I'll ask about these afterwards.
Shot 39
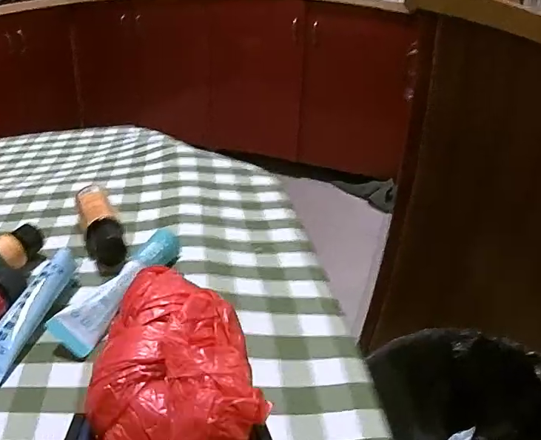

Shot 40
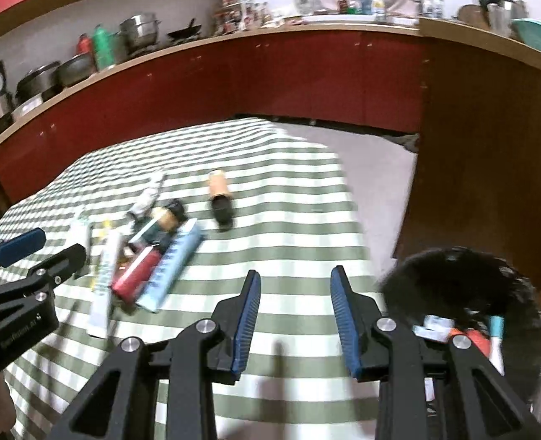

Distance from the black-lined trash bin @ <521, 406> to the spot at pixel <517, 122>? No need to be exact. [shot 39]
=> about 37 cm
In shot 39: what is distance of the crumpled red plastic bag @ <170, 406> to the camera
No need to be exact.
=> about 9 cm
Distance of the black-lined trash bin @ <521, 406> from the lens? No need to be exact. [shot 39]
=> about 30 cm
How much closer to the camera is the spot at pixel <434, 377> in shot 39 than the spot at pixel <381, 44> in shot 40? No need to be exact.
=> 84 cm
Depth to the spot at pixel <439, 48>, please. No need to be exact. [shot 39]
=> about 52 cm
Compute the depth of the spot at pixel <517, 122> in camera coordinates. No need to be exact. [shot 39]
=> about 53 cm
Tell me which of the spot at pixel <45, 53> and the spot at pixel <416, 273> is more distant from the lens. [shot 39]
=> the spot at pixel <45, 53>
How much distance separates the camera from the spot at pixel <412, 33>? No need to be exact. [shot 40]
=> about 101 cm
